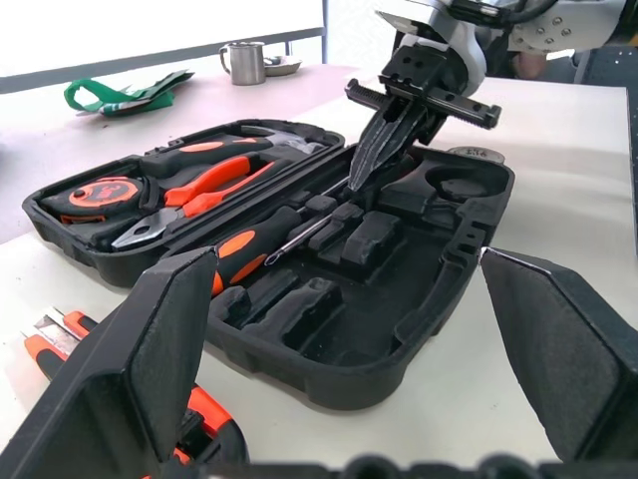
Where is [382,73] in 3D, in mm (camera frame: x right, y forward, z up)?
(43, 262, 112)

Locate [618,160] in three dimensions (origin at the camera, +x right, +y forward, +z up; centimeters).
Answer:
(29.2, 37.6, 7.8)

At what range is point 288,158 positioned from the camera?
0.33 m

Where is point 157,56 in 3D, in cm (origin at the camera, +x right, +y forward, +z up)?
(-38.6, 93.5, 44.3)

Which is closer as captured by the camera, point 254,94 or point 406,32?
point 406,32

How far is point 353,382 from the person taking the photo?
0.14 metres

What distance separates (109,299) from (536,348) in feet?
0.70

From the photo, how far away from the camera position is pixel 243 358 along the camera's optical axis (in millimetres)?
164

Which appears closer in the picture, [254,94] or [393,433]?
[393,433]

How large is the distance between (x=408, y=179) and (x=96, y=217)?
0.21m

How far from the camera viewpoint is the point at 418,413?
6.09 inches

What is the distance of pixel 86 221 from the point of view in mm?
252

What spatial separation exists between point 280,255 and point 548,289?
0.17 meters

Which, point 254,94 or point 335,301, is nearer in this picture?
point 335,301

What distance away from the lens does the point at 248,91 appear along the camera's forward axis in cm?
69.3

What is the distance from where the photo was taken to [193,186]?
0.28 m

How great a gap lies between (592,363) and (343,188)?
236mm

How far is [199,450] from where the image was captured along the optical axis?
0.13 metres

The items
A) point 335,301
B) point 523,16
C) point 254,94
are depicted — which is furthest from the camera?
point 254,94

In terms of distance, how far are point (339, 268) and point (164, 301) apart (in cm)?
15.6

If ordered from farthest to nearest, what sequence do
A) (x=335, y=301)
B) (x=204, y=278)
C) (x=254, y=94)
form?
1. (x=254, y=94)
2. (x=335, y=301)
3. (x=204, y=278)

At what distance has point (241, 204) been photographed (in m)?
0.26

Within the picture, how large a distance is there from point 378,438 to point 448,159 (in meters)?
0.23
